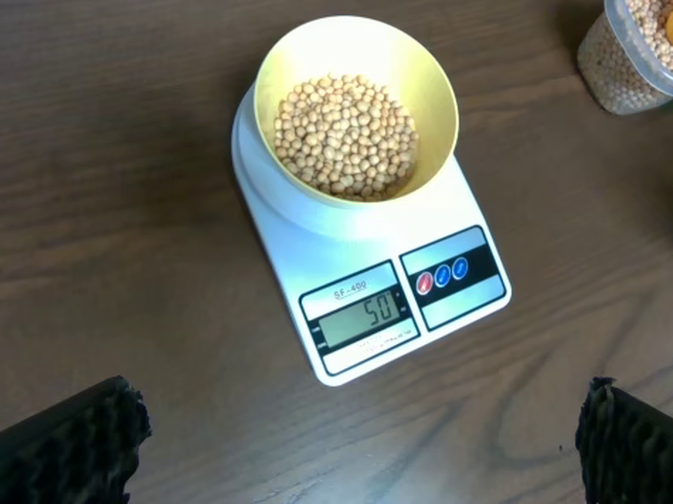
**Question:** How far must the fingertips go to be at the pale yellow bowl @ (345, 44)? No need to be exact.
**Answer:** 25 cm

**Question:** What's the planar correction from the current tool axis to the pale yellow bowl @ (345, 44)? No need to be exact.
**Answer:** left 1 cm, then up 6 cm

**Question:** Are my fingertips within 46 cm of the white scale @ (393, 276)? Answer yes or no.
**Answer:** yes

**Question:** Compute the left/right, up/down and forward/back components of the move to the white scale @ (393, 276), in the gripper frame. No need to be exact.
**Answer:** right 2 cm, then down 8 cm, then forward 20 cm

